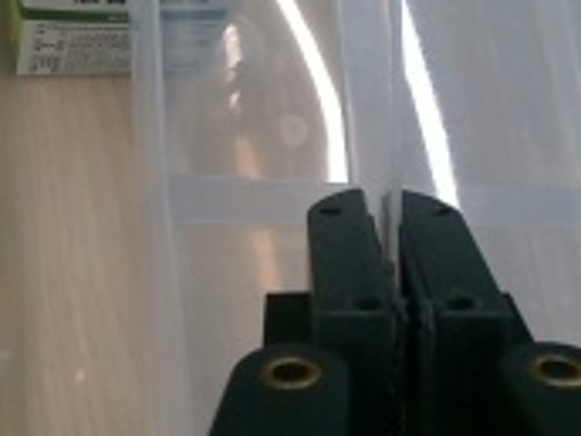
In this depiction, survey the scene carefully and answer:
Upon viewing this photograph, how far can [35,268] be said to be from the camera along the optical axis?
0.268m

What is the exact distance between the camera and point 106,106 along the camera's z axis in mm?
296

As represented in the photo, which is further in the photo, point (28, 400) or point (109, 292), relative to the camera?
point (109, 292)

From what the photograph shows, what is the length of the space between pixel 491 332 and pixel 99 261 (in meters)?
0.219

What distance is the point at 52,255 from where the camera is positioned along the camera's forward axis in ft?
0.891

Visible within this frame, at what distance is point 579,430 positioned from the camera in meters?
0.064

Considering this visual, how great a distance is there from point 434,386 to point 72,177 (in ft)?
0.747

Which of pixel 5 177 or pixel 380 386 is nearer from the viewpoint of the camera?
pixel 380 386

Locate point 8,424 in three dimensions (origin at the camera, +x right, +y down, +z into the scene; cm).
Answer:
(-9.4, 6.9, 24.9)

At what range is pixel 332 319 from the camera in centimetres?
8.1

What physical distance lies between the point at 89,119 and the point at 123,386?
4.10 inches

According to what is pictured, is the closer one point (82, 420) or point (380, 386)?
point (380, 386)

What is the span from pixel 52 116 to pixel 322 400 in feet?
0.800

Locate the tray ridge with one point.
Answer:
(369, 49)

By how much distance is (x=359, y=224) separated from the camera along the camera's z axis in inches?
4.20

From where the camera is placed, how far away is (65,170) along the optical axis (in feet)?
0.926

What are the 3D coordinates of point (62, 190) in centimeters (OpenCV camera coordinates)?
(-8.6, -1.0, 28.0)

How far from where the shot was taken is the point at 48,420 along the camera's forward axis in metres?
0.255
